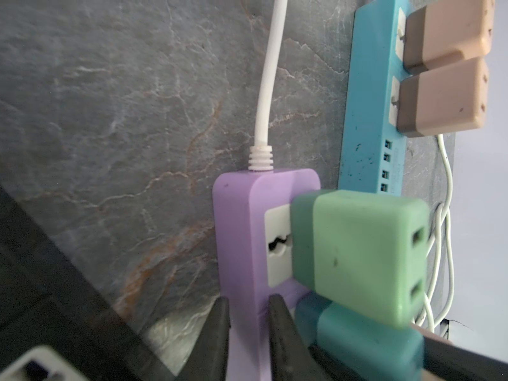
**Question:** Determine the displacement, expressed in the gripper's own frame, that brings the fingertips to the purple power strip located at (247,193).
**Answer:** 0.2 cm to the right, 4.6 cm up and 1.6 cm forward

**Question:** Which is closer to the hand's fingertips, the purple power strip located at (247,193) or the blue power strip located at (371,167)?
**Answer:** purple power strip

